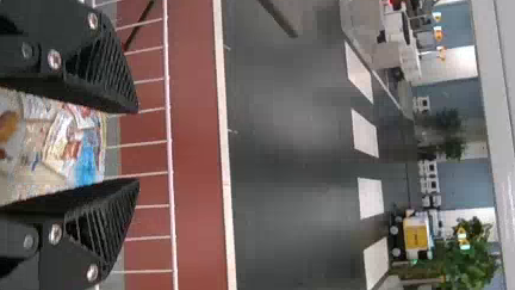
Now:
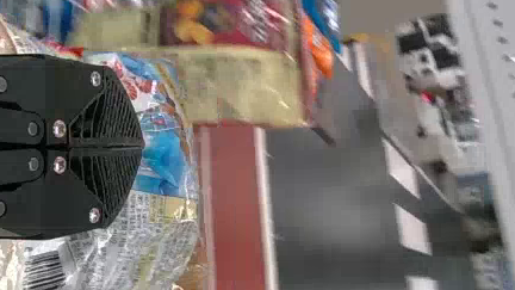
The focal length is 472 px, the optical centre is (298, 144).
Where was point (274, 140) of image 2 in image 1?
[233, 33]
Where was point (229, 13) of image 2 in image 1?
out of view
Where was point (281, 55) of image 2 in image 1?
out of view
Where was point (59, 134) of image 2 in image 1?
moved
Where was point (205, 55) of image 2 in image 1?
out of view
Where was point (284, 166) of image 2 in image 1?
[242, 61]
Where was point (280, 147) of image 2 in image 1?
[239, 41]
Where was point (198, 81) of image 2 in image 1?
out of view
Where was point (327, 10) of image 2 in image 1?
out of view
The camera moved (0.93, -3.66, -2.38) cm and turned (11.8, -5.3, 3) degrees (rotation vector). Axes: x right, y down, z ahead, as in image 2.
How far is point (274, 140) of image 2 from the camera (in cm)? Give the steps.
Same point in image 1: (233, 33)
Lens distortion: small
With the camera's turn undone = (233, 33) rotated by (-11.8, 5.3, -3) degrees = (275, 135)
Shift in y = 135 − 140 = -5 px, too small to triangulate
Depth ≈ 322.0 cm
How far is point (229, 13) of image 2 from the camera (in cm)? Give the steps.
Same point in image 1: out of view, so can't triangulate
Depth ≈ 43.6 cm
